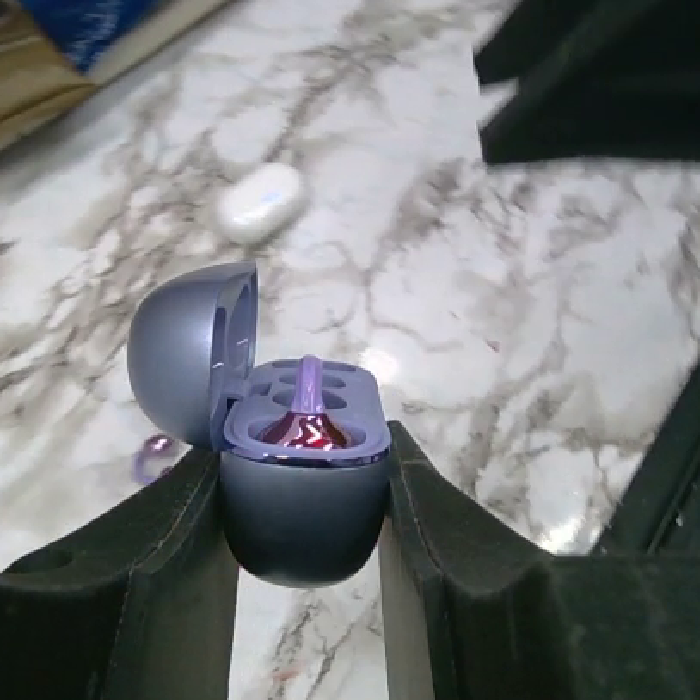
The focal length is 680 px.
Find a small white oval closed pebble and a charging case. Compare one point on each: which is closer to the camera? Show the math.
Small white oval closed pebble: at (260, 200), depth ≈ 41.9 cm
Charging case: at (300, 521), depth ≈ 8.9 cm
Depths: 8.9 < 41.9
Answer: charging case
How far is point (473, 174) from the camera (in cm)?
48.3
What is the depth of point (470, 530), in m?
0.085
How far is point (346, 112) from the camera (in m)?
0.497
